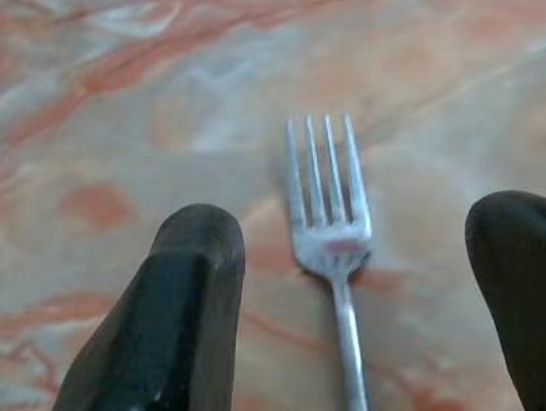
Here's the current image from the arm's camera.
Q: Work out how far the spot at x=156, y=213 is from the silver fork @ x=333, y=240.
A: Approximately 5.7 cm
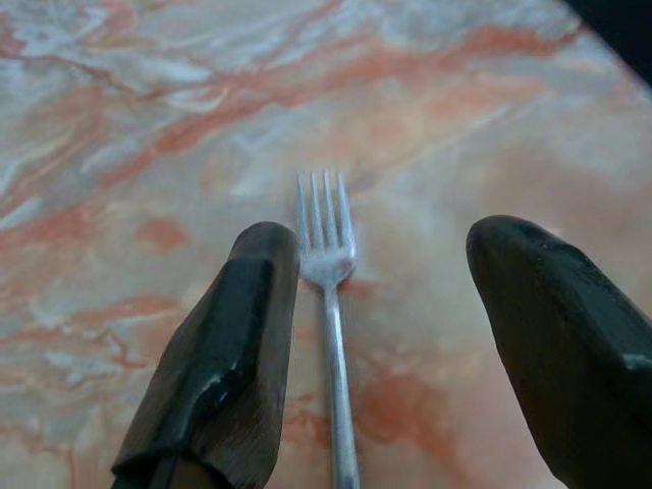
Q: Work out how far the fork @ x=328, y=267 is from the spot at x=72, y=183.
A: Approximately 15.4 cm
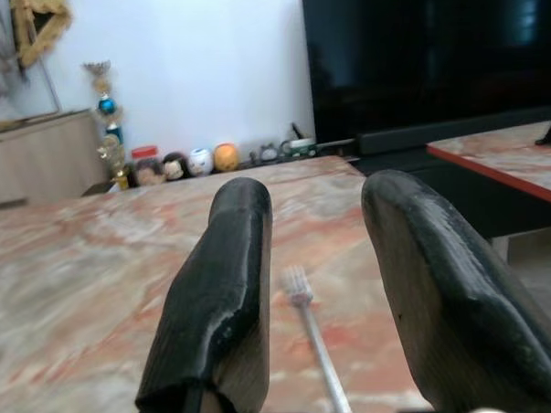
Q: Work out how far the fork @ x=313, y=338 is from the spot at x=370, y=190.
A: Approximately 24.4 cm
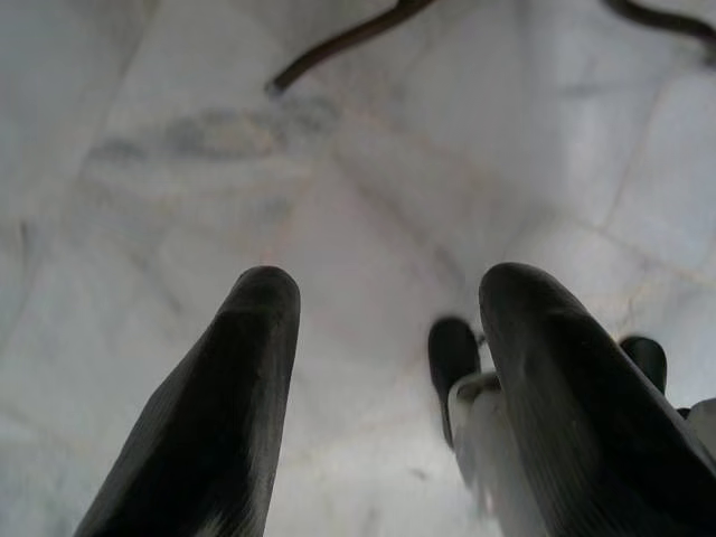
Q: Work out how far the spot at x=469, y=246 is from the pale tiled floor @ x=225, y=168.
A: Approximately 36.8 cm
